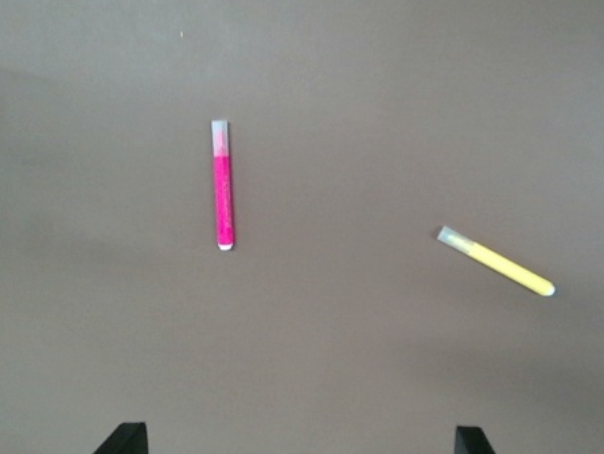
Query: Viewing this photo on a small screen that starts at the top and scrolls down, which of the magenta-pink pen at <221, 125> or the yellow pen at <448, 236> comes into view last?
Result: The yellow pen
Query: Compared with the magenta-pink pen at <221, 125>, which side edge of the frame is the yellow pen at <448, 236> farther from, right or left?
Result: Left
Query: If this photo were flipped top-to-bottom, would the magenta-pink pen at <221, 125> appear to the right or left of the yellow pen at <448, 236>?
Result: Left
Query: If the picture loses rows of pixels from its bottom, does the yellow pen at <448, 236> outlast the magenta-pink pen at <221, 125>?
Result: No
